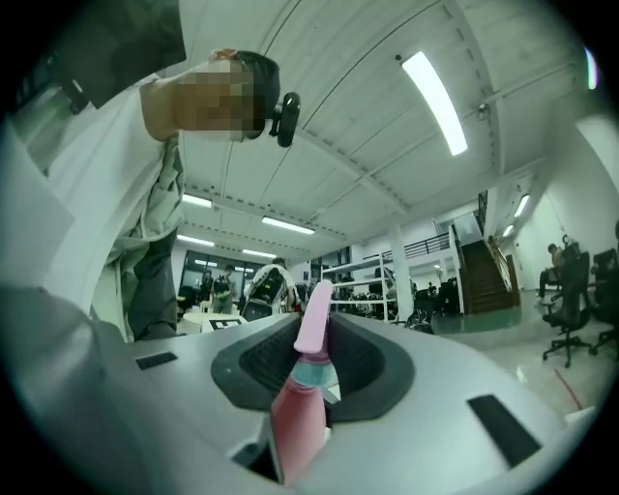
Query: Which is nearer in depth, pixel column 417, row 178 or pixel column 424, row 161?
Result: The closer one is pixel column 424, row 161.
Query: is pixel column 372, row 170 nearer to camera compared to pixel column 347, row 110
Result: no
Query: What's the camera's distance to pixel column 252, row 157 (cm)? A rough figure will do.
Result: Somewhere near 188 cm.
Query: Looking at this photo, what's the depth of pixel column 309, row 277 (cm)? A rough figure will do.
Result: Roughly 555 cm from the viewpoint.
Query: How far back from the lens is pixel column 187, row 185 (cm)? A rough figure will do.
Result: About 226 cm.
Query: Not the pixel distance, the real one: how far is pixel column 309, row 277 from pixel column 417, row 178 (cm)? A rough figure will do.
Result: Roughly 467 cm.
